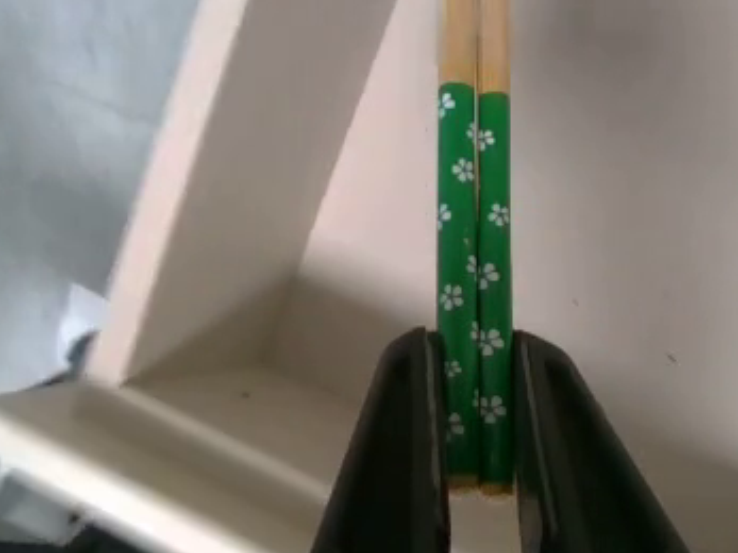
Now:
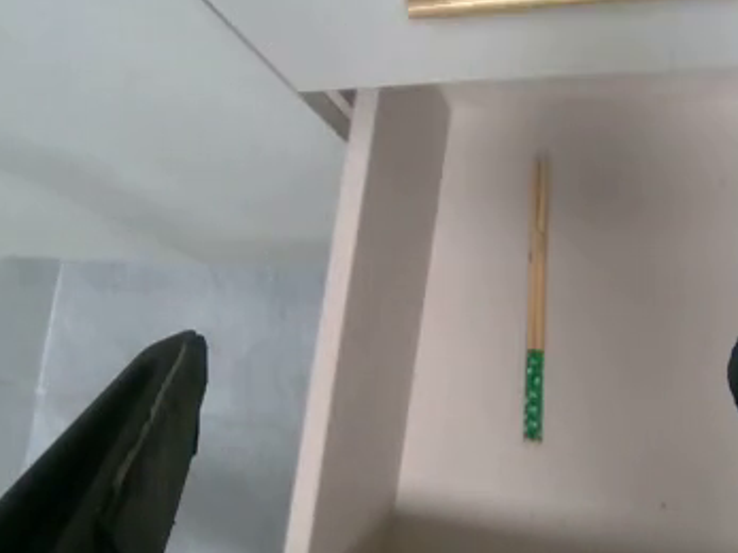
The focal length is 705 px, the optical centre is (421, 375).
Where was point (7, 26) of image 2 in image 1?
out of view
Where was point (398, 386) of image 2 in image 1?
[342, 86]
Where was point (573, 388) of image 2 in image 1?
[596, 161]
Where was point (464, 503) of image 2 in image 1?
[397, 286]
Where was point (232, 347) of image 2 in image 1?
[120, 3]
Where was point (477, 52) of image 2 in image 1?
out of view
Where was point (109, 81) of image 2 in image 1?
out of view
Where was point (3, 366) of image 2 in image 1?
out of view
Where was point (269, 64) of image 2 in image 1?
out of view
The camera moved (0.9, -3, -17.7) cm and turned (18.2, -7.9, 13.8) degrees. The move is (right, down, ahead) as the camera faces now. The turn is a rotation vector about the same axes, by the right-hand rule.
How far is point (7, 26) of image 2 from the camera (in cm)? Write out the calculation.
Same point in image 1: out of view, so can't triangulate
Estimated depth ≈ 41.4 cm
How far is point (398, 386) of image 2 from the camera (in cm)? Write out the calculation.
Same point in image 1: (342, 86)
Lens distortion: small
With the camera's turn undone = (342, 86) rotated by (-18.2, 7.9, -13.8) degrees = (406, 338)
Shift in y = 338 - 386 = -48 px
Pixels from centre = 338 - 375 = -37 px
Depth = (focal length × move down - pixels from centre × move ahead) / shift = (705 × (-3) - (-37) × (-17.7)) / (-48) = (-2115 - 654.9) / (-48) = -2769.9 / (-48) = 57.7 cm
